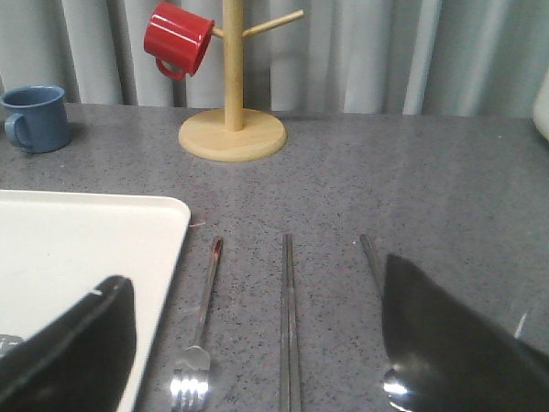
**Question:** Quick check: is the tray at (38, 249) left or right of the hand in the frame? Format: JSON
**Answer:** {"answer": "left"}

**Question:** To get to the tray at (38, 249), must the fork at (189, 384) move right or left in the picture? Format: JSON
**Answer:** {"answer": "left"}

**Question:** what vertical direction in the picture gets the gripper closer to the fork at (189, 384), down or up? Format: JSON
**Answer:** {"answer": "down"}

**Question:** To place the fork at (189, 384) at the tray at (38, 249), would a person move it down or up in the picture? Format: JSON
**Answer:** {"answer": "up"}

